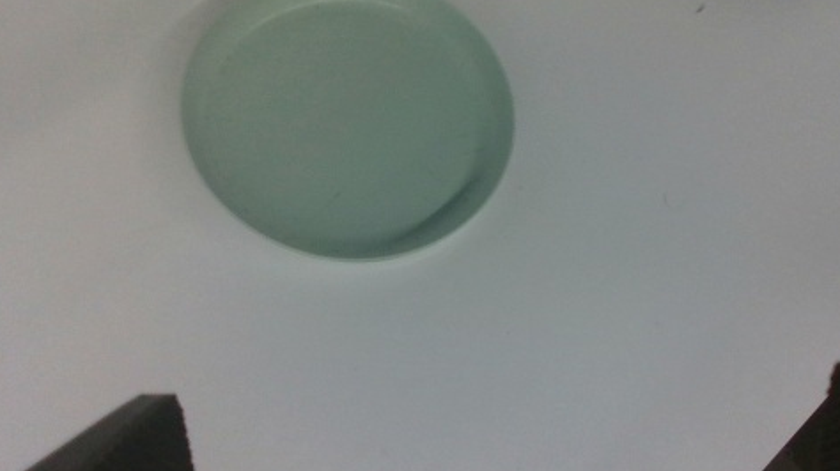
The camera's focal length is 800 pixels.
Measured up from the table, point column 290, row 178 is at 0.0 centimetres.
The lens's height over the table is 42.8 centimetres.
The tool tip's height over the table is 30.9 centimetres.
